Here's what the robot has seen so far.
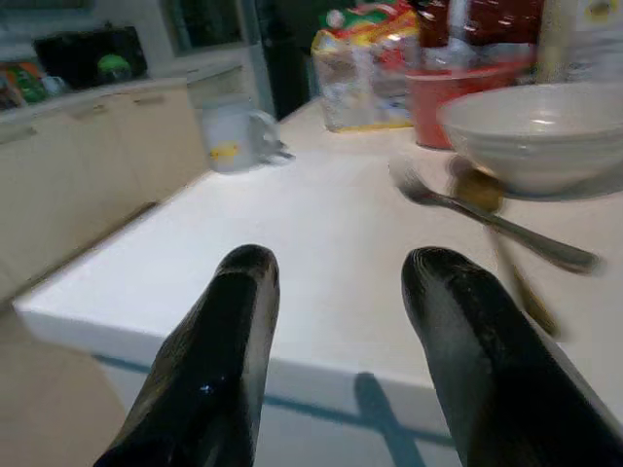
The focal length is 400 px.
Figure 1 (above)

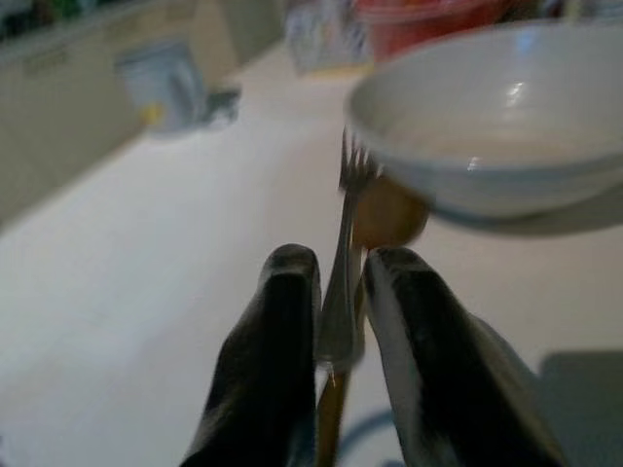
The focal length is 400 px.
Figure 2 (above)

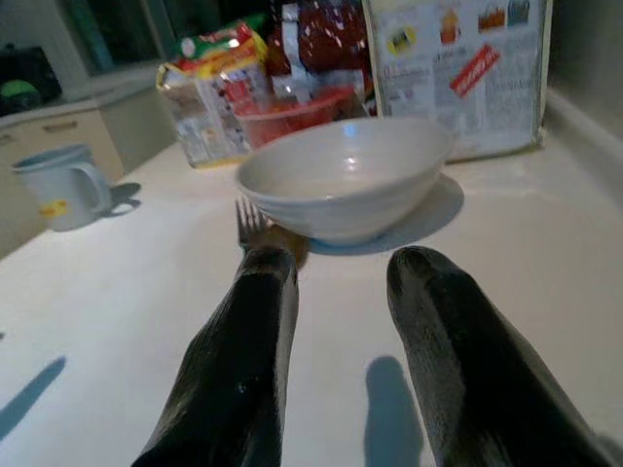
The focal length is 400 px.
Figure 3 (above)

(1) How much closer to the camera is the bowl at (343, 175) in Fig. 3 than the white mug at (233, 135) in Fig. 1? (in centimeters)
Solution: 12.7
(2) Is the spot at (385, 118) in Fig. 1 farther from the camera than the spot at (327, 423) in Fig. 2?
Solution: yes
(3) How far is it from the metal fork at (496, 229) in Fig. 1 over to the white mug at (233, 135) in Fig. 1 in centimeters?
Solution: 30.9
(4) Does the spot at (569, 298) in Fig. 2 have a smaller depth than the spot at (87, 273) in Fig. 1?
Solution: yes
